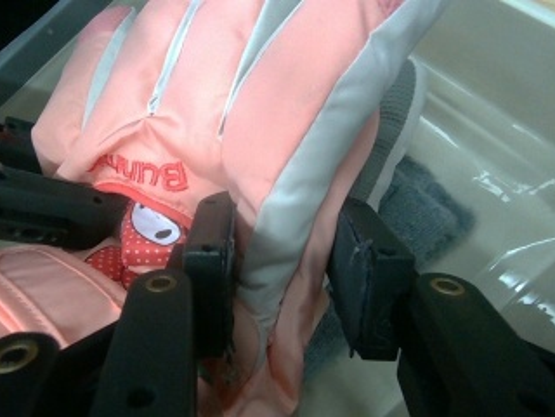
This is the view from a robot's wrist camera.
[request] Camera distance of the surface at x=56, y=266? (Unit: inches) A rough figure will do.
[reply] 3
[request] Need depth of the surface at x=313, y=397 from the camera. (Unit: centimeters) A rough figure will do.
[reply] 16
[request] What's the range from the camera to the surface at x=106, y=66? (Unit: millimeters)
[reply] 97
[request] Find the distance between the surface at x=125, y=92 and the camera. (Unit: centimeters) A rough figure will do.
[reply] 9
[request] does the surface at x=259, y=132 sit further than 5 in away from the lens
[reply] No.
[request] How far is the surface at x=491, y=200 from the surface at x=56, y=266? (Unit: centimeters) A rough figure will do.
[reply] 17
